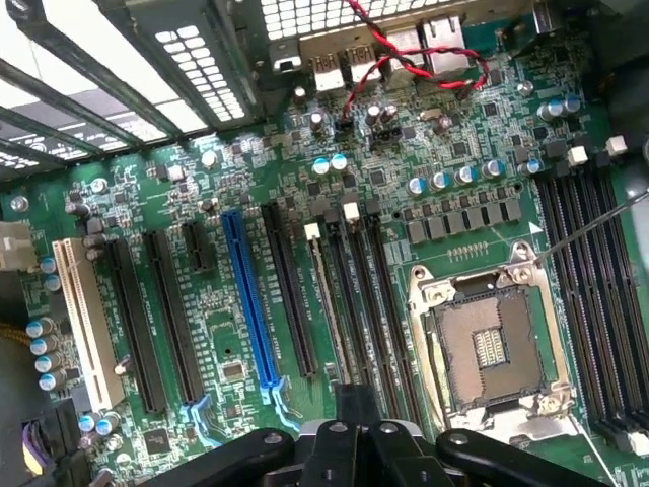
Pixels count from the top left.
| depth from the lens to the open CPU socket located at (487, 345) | 212 mm |
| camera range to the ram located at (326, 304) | 209 mm |
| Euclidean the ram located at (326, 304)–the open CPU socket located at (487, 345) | 89 mm |
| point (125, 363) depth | 200 mm |
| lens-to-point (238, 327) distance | 210 mm |
